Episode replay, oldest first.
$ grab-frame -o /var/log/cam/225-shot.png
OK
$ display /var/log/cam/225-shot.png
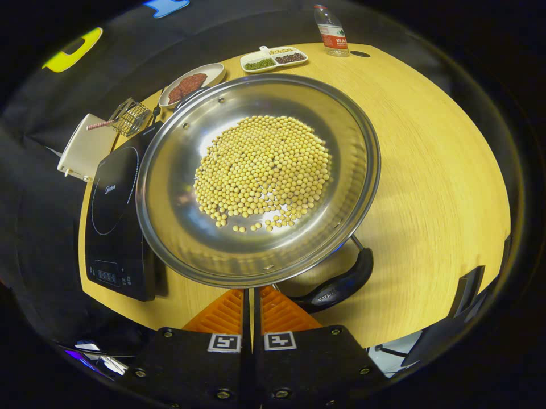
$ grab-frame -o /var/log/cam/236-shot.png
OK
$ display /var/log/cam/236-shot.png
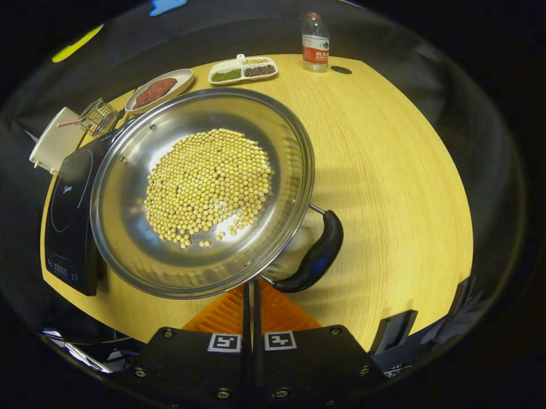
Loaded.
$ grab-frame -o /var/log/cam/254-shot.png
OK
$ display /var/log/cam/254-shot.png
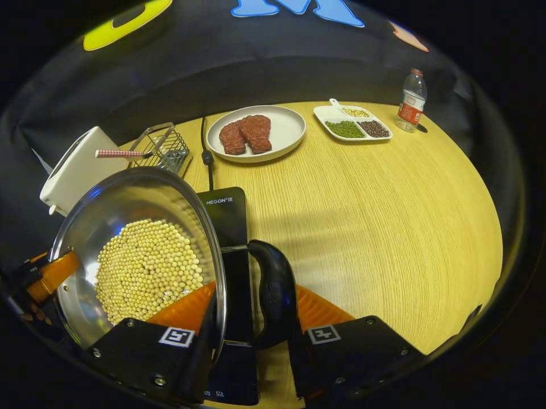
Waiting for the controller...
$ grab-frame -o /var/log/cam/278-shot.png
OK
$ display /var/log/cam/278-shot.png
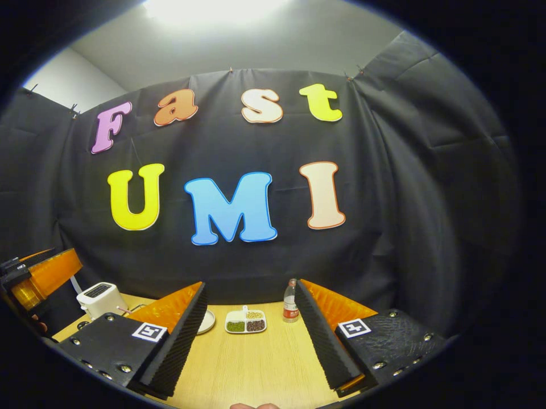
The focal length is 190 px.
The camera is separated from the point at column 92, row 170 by 56.4 cm.
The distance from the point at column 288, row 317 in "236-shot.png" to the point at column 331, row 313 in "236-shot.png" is 11.9 cm.
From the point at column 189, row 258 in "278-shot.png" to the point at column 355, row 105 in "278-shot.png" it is 119.7 cm.
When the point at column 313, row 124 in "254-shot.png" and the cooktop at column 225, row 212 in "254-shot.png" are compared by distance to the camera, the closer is the cooktop at column 225, row 212 in "254-shot.png".
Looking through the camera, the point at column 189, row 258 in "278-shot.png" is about 67.2 cm away.
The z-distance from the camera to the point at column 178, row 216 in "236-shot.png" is 18.9 cm.
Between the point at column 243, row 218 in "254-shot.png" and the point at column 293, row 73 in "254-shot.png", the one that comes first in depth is the point at column 243, row 218 in "254-shot.png".
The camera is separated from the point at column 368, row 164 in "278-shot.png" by 77.6 cm.
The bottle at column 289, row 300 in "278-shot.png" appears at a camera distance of 56.2 cm.
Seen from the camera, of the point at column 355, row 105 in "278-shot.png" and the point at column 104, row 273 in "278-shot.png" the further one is the point at column 355, row 105 in "278-shot.png".
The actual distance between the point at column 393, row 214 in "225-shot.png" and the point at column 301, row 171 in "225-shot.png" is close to 12.2 cm.
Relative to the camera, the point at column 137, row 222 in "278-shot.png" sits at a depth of 62.4 cm.
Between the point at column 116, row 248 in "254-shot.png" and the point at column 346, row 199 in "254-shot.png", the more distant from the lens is the point at column 346, row 199 in "254-shot.png".
